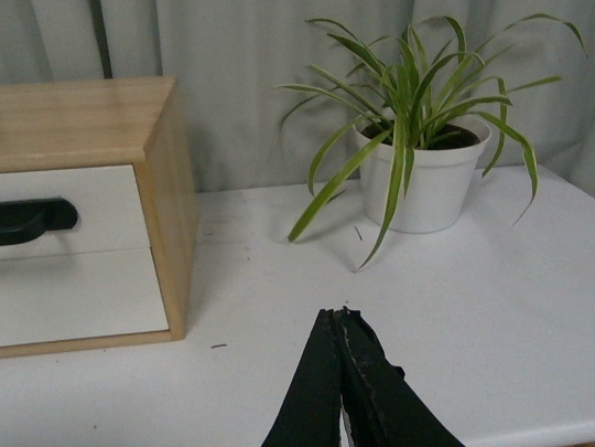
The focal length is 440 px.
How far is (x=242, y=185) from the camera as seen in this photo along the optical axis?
2.417 feet

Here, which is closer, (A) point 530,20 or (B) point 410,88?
(B) point 410,88

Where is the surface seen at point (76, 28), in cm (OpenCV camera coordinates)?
(-28.8, -25.5, 55.4)

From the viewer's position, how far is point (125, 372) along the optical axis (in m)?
0.41

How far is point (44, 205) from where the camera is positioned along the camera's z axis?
34.2cm

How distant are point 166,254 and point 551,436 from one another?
0.36 m

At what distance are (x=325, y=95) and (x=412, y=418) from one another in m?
0.61

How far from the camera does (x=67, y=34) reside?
555mm

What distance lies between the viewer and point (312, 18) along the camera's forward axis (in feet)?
1.97

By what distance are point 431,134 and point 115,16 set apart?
0.45 metres

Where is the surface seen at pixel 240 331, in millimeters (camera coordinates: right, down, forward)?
(-60, 114, 463)

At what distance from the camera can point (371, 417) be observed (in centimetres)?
7.0

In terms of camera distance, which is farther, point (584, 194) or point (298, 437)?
point (584, 194)

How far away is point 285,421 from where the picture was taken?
6.7 cm

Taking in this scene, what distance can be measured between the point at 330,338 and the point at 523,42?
70.5cm

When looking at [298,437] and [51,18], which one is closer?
[298,437]

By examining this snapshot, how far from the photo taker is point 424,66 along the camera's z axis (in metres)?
0.58

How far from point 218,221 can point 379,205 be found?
0.24m

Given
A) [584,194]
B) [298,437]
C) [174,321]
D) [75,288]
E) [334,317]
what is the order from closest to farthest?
1. [298,437]
2. [334,317]
3. [75,288]
4. [174,321]
5. [584,194]

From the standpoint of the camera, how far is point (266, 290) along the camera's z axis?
1.713 feet

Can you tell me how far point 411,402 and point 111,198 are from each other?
33.1 cm

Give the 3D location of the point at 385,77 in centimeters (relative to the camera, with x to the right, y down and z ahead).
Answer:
(11.3, -18.9, 57.3)

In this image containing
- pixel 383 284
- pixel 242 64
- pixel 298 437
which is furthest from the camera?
pixel 242 64
